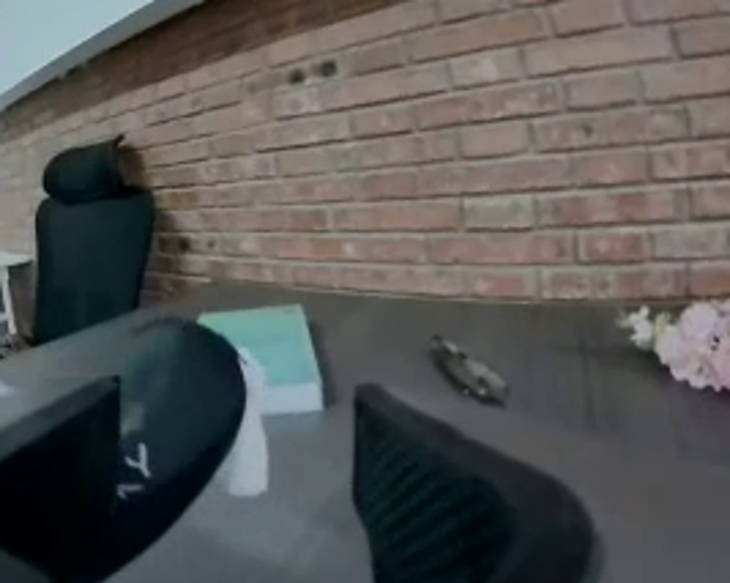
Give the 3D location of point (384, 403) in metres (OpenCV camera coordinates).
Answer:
(0.005, 0.027, 0.104)

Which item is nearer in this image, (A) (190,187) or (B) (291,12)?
(B) (291,12)

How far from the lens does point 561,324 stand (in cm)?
61.8

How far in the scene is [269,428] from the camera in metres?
0.427

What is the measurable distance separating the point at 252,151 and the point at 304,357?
1.669 feet

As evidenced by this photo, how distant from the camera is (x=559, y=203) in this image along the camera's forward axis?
25.73 inches

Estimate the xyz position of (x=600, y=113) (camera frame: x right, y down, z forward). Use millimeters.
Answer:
(372, -244, 588)

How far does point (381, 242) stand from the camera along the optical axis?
30.57 inches

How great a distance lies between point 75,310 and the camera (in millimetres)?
937

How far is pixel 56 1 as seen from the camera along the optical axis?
735mm

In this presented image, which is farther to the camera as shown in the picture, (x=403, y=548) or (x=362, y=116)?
(x=362, y=116)

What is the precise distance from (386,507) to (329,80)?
0.754m

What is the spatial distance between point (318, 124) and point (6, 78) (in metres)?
1.218

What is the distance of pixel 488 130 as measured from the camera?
65.2 cm

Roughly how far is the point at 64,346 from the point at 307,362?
0.428 metres

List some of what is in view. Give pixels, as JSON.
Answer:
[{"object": "case", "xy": [168, 422]}]

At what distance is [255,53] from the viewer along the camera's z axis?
737 millimetres

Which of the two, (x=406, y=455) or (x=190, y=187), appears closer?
(x=406, y=455)
